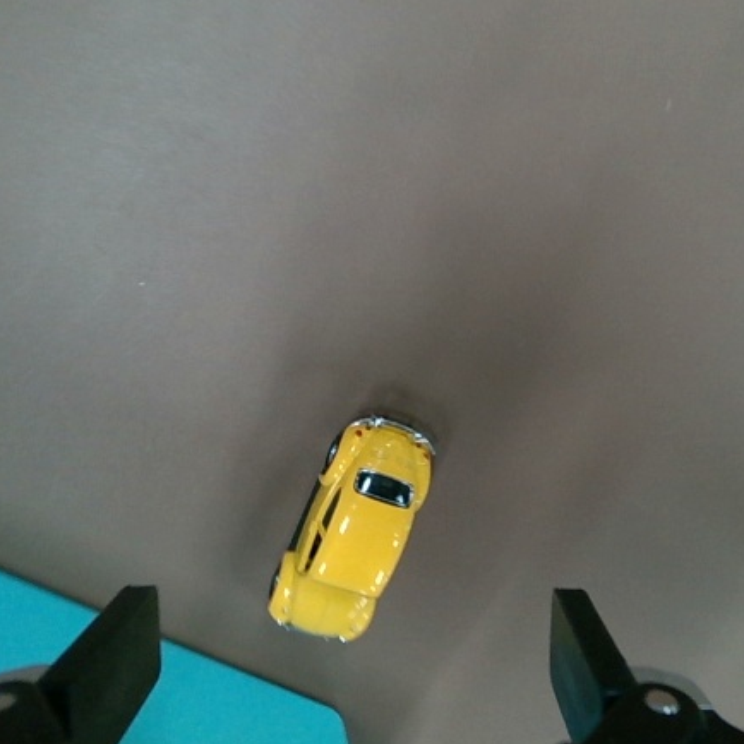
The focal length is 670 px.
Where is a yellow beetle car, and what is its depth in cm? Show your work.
Position in the image: (338, 561)
Edges: (308, 631), (400, 422)
Apparent span = √((400 - 308)² + (631 - 422)²) = 228 px
Physical span ≈ 9.4 cm
Distance from the camera = focal length · physical span / apparent span = 670 · 9.4 / 228 = 27.6 cm
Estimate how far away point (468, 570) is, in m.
0.308
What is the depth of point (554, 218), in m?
0.275
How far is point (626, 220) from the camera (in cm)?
28.0
